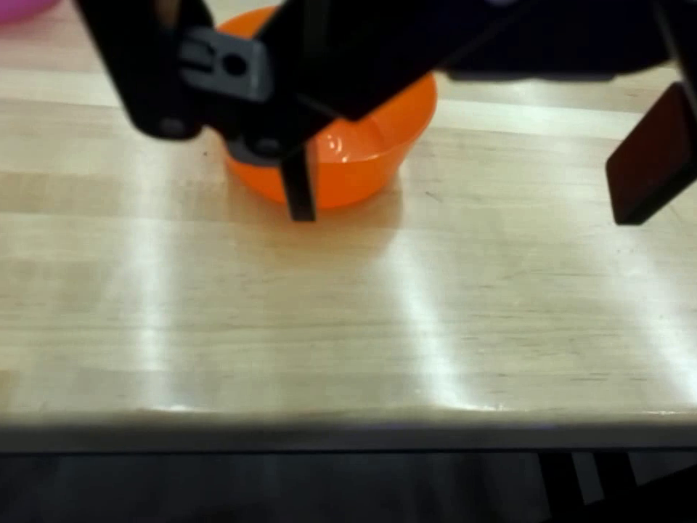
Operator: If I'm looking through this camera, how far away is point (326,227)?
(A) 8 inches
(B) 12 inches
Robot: B
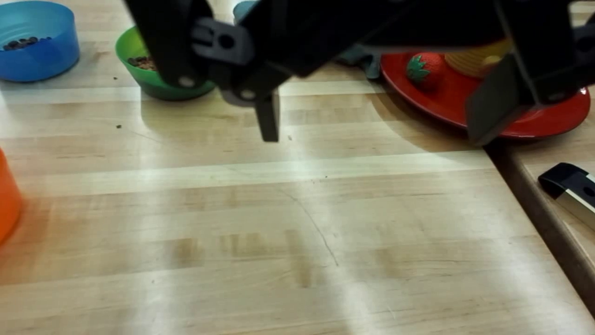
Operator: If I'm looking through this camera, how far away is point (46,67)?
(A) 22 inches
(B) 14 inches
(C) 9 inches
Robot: B
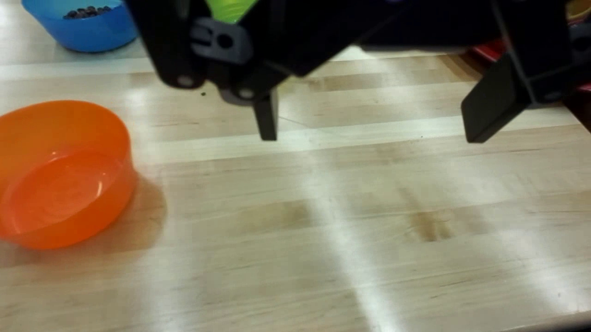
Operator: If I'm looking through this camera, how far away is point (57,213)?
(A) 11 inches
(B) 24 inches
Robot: A
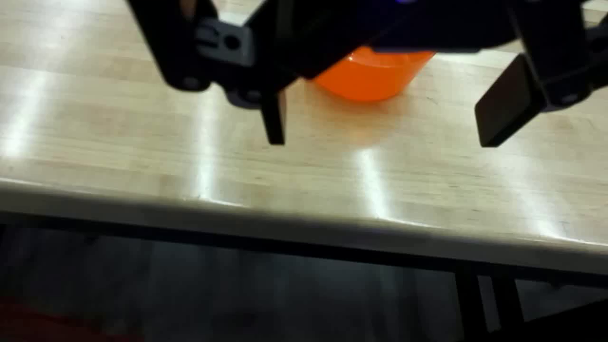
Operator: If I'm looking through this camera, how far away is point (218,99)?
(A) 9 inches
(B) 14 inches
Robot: A
